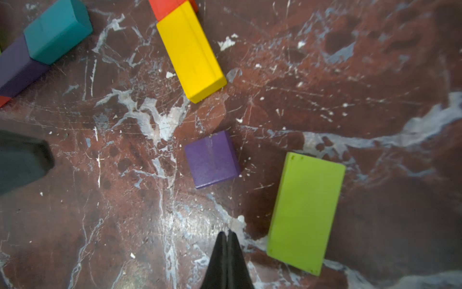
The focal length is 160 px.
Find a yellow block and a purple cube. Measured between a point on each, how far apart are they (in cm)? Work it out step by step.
Yellow block: pixel (196, 66), depth ≈ 11.1 cm
Purple cube: pixel (210, 155), depth ≈ 10.7 cm
Difference across the image ≈ 5.7 cm
Depth difference = 11.1 - 10.7 = 0.4 cm
Total distance = sqrt(difference across the image^2 + depth difference^2) = sqrt(5.7^2 + 0.4^2) = 5.7 cm
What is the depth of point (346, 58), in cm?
10.3
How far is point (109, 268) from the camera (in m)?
0.143
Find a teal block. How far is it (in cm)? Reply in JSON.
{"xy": [61, 27], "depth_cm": 14.0}
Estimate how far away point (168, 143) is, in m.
0.131
